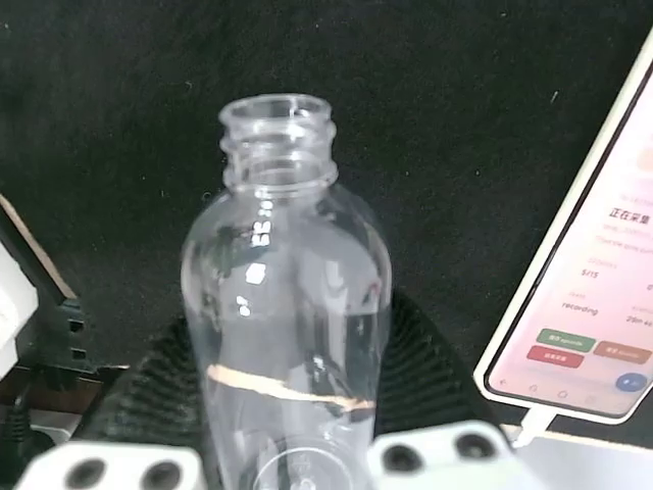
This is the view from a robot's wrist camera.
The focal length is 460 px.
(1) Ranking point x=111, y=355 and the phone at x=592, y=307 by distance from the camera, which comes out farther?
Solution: point x=111, y=355
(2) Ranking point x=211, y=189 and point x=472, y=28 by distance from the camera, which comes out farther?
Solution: point x=211, y=189
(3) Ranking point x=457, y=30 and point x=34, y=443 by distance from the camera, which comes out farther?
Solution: point x=34, y=443
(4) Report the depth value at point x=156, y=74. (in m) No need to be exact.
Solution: 0.16 metres
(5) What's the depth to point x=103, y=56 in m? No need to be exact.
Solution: 0.16 metres
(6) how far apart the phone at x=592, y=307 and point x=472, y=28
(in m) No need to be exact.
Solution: 0.12 metres
